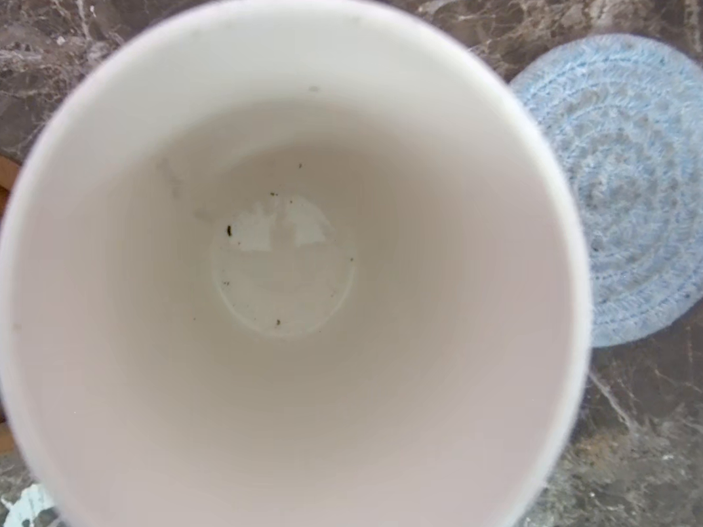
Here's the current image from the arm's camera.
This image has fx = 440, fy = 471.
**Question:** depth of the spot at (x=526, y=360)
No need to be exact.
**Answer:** 73 millimetres

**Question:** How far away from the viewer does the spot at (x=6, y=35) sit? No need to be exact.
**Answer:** 145 millimetres

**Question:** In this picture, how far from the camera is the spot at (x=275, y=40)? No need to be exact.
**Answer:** 63 millimetres

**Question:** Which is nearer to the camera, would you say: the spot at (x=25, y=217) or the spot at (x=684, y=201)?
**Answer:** the spot at (x=25, y=217)

